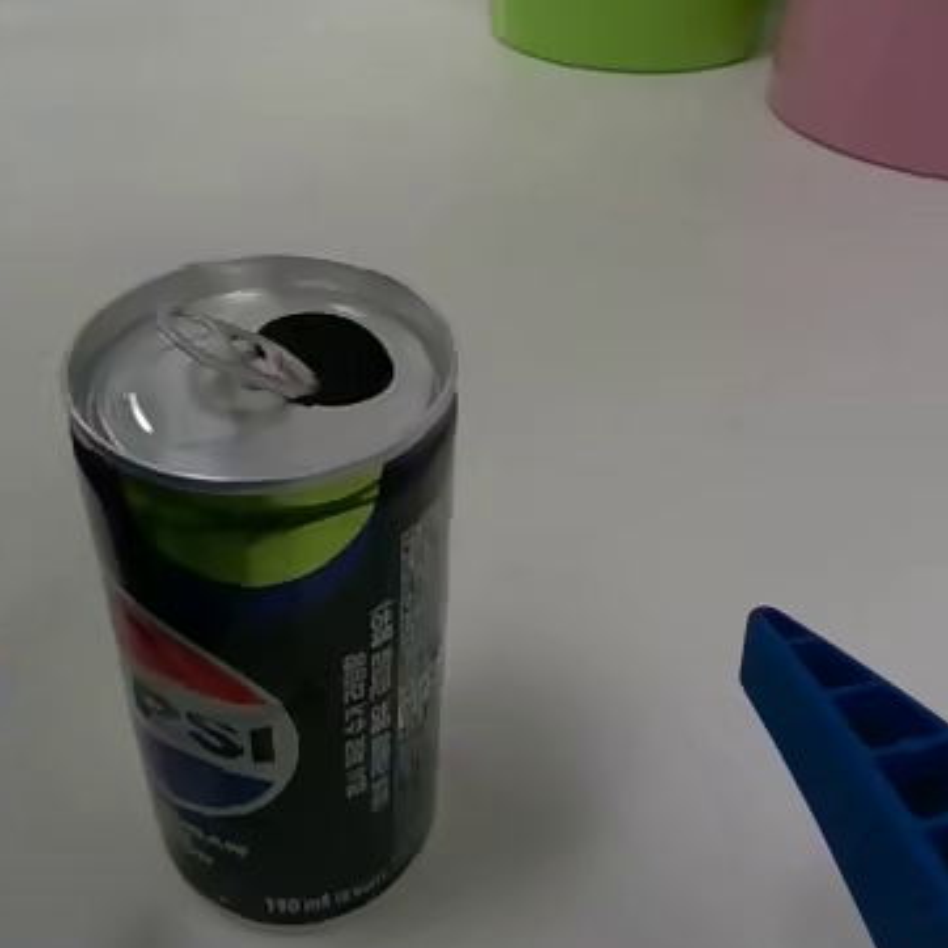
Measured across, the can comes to 48 mm.
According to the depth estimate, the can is 126 mm from the camera.
